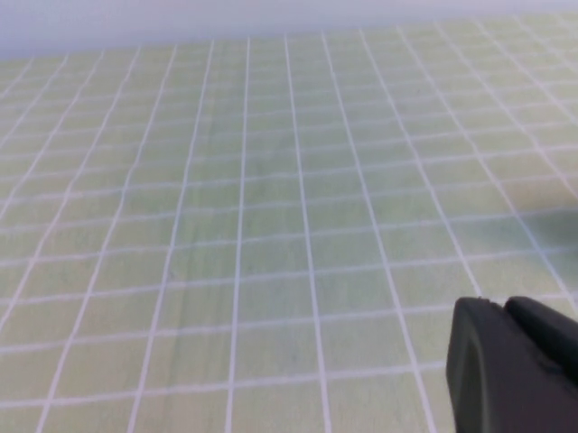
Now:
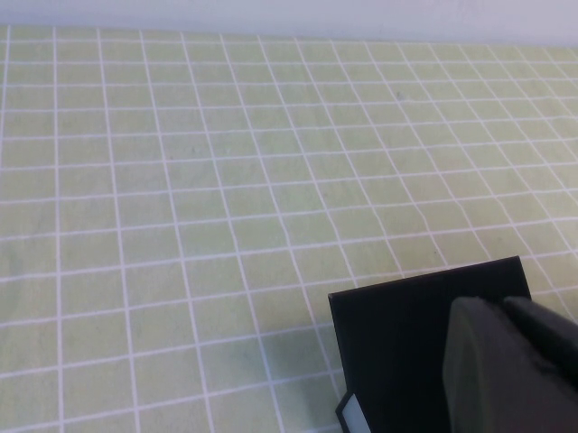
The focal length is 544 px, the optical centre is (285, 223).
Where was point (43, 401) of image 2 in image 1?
[293, 256]
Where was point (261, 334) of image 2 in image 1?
[519, 213]
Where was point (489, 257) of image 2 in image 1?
out of view
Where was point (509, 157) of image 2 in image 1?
out of view
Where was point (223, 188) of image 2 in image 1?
[453, 113]
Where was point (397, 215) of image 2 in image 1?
out of view
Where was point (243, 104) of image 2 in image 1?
[464, 58]
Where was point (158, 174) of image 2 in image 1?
[385, 108]
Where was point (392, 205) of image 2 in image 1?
out of view
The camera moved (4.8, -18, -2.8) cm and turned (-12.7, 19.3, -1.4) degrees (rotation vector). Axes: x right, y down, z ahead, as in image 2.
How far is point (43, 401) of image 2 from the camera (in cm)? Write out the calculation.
Same point in image 1: (293, 256)
Lens distortion: small
Corrected for the turn = (293, 256) rotated by (12.7, -19.3, 1.4) degrees = (102, 130)
Parallax in y = 130 - 401 = -271 px
Pixels from centre = 130 - 223 = -93 px
Depth = (focal length * move down - pixels from centre * move ahead) / parallax = (544 * (-18) - (-93) * (-2.8)) / (-271) = (-9792 - 260.4) / (-271) = -10052.4 / (-271) = 37.1 cm
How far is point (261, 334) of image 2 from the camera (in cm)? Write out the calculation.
Same point in image 1: (519, 213)
Lens distortion: small
Corrected for the turn = (519, 213) rotated by (12.7, -19.3, 1.4) degrees = (327, 98)
Parallax in y = 98 - 334 = -236 px
Pixels from centre = 98 - 223 = -125 px
Depth = (focal length * move down - pixels from centre * move ahead) / parallax = (544 * (-18) - (-125) * (-2.8)) / (-236) = (-9792 - 350) / (-236) = -10142 / (-236) = 43.0 cm
